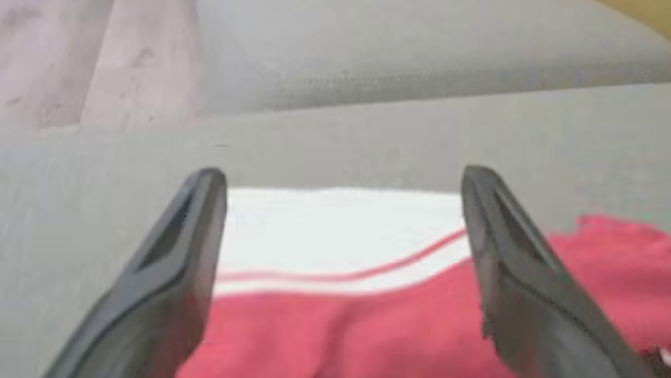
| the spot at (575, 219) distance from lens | 31 cm |
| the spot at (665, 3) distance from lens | 80 cm |
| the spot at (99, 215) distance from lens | 31 cm |
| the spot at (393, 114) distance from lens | 43 cm |
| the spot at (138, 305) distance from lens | 8 cm |
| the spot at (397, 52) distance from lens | 64 cm |
